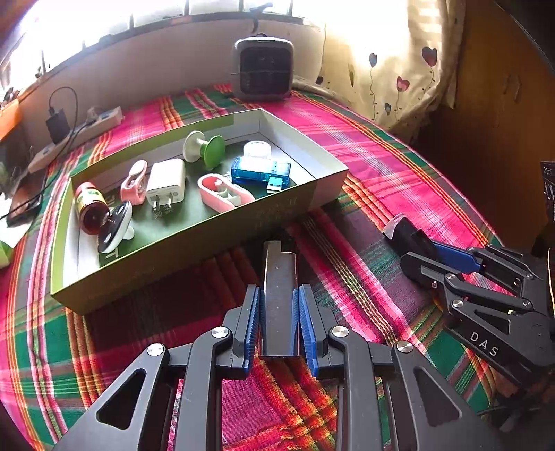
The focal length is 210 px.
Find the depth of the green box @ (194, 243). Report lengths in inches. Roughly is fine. Depth: 5 inches.
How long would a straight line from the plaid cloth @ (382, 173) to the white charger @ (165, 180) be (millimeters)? My estimate is 234 millimeters.
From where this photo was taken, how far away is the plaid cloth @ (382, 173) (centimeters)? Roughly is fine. Close to 23 centimeters.
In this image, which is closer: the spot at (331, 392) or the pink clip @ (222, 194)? The spot at (331, 392) is in front.
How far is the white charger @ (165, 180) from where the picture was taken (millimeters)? 157 millimeters from the camera.
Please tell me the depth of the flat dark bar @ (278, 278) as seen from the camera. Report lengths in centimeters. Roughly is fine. Somewhere near 13 centimeters.
